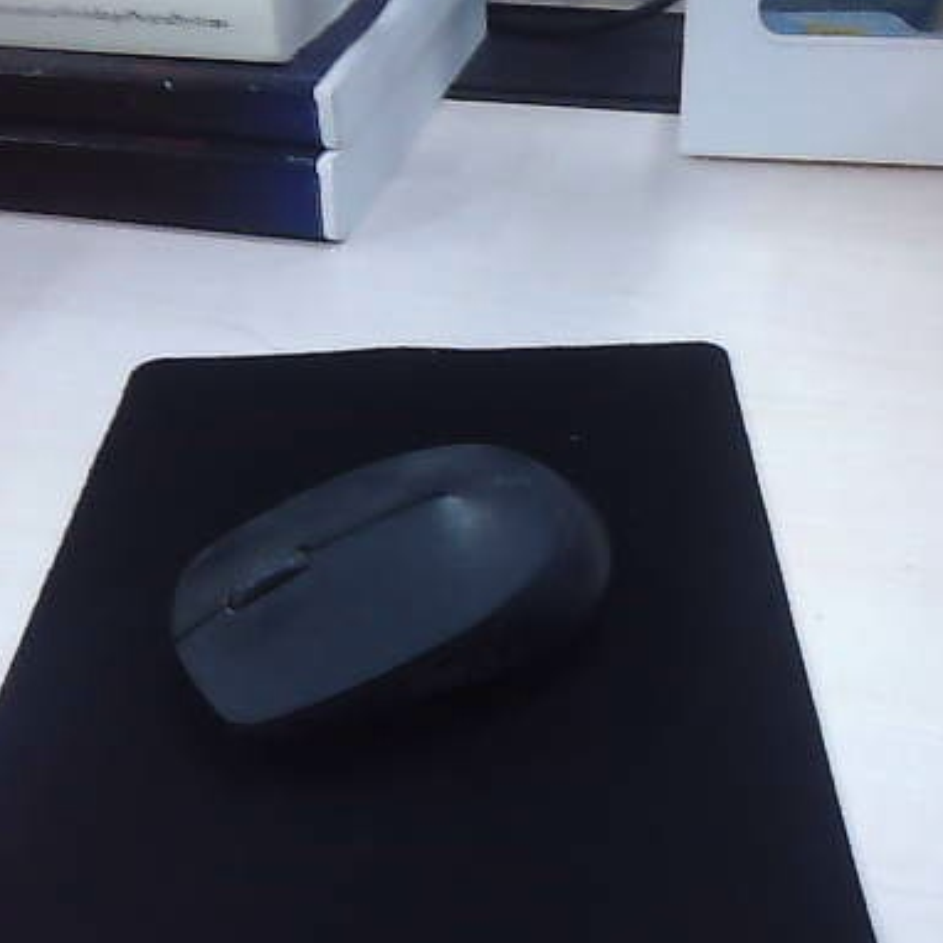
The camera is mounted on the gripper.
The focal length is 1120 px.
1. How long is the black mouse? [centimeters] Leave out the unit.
10
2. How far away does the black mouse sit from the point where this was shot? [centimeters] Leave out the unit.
24
